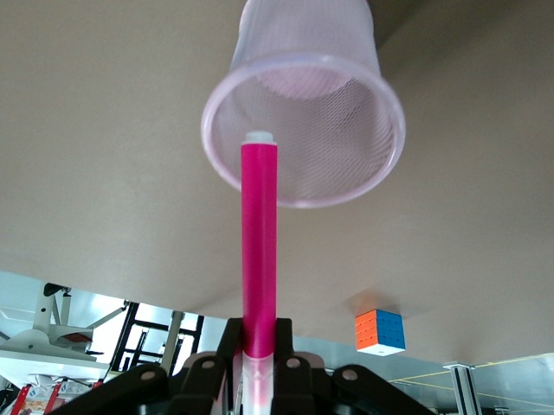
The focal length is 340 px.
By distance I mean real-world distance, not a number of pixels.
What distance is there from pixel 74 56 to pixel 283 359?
23.1 centimetres

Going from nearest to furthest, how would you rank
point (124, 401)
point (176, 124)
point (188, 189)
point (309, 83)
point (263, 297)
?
point (124, 401)
point (263, 297)
point (309, 83)
point (176, 124)
point (188, 189)

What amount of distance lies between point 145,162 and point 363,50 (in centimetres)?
23.1

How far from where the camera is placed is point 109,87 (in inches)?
9.43

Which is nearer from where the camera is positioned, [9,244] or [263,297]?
[263,297]

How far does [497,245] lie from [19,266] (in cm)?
67.0

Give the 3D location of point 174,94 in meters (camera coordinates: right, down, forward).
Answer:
(-0.076, -0.084, 0.241)

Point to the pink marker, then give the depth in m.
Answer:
(259, 251), 0.136 m

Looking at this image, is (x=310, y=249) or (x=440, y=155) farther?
(x=310, y=249)

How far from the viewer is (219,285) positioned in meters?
0.530

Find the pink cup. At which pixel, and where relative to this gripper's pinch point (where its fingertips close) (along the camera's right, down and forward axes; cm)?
[305, 104], offset (2.7, -13.3, 5.7)

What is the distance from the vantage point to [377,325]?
0.558 m

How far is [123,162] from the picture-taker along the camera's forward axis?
30.4 centimetres

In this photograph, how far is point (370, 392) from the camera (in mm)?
100

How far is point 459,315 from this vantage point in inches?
22.64

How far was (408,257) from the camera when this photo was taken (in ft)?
1.362

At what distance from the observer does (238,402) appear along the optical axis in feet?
0.516

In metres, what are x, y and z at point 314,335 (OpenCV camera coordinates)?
(0.077, 0.274, 0.736)

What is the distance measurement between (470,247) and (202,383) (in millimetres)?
376
